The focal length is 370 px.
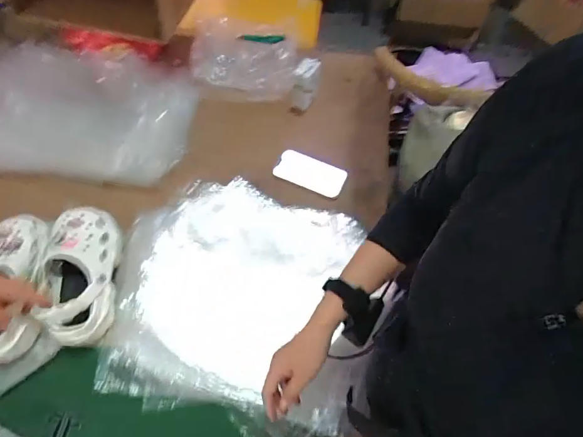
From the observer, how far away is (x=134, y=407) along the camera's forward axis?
68.5 centimetres

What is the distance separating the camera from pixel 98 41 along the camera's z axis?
0.889 m

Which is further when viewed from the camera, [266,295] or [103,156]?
[103,156]

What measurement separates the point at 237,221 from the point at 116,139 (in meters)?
0.356

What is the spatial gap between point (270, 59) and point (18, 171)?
2.175ft

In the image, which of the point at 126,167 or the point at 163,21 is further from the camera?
the point at 163,21

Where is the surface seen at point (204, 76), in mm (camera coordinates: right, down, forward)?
(-225, -366, 952)

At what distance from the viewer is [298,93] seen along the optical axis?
2.966ft

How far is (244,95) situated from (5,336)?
713 mm

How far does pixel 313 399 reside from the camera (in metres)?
0.587

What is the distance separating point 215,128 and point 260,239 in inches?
12.20

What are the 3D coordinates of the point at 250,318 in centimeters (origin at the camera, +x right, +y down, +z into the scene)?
(-7.2, 17.6, 64.6)

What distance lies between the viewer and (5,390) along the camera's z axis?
604 millimetres

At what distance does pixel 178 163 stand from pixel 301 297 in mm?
423

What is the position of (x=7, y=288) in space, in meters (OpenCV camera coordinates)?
(-0.443, 0.109, 0.577)

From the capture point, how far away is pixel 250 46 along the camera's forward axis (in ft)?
3.305

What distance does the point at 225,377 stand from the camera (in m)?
0.596

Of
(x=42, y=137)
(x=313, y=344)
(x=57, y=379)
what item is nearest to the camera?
(x=313, y=344)

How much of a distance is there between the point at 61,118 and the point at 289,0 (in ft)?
2.447

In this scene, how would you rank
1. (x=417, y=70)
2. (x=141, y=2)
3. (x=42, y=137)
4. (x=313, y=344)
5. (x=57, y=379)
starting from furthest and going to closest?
(x=417, y=70) → (x=141, y=2) → (x=42, y=137) → (x=57, y=379) → (x=313, y=344)

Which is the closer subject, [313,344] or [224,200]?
[313,344]

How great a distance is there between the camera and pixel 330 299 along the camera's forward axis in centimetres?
48.2

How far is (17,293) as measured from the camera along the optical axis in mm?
586
